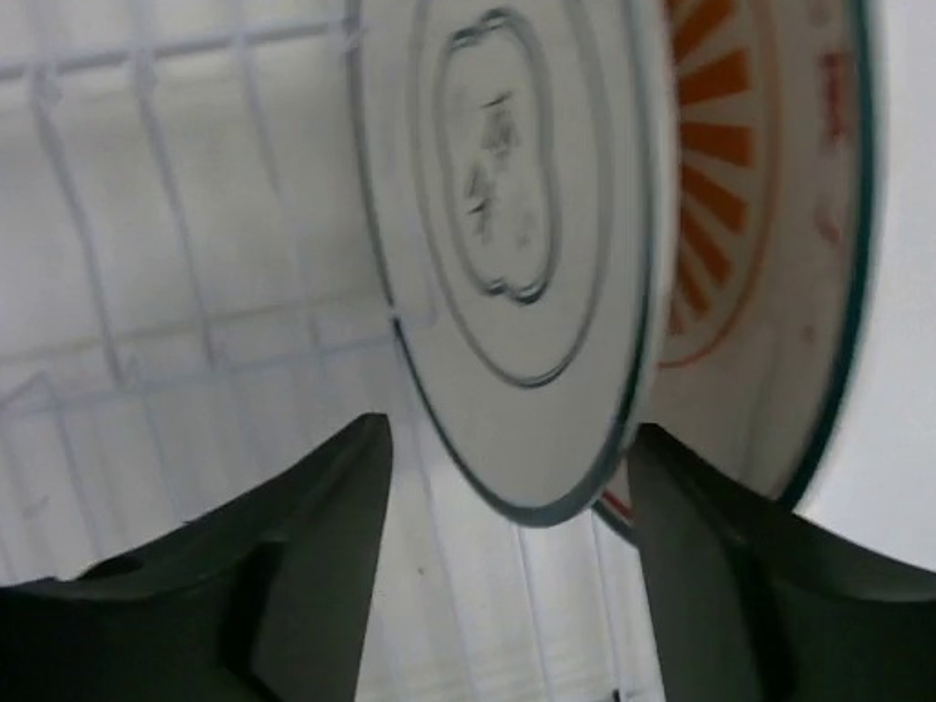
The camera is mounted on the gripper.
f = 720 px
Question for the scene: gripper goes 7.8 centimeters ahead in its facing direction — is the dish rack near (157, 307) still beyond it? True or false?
True.

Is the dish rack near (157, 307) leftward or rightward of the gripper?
Confirmed: left.

